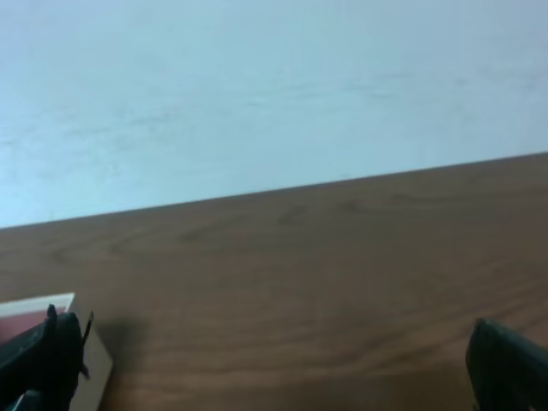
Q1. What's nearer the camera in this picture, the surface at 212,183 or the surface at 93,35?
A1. surface at 93,35

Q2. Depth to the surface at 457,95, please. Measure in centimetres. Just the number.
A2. 55.5

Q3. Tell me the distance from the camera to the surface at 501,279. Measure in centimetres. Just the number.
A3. 39.4

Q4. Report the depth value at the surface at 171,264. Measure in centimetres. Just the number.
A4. 49.6

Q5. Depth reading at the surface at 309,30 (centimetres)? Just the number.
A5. 50.8

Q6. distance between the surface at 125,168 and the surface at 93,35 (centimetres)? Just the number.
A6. 19.3

